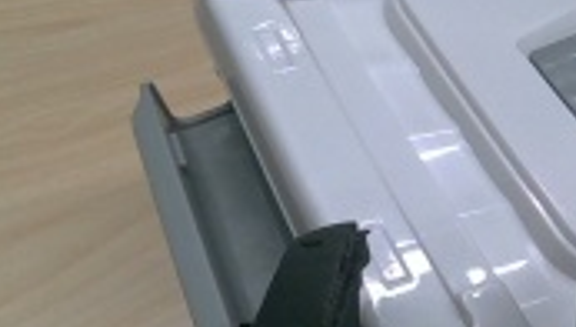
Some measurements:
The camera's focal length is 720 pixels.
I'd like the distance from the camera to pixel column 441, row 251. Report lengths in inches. It's roughly 4.7 in from the lens.
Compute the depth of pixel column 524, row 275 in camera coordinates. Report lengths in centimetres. It's 12.9 cm away.
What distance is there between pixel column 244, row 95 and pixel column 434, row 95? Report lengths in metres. Estimated: 0.046 m.
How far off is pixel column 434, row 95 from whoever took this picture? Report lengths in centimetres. 17.3 cm.
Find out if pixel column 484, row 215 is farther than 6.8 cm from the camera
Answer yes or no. yes
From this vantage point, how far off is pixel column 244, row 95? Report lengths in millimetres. Roughly 158 mm.
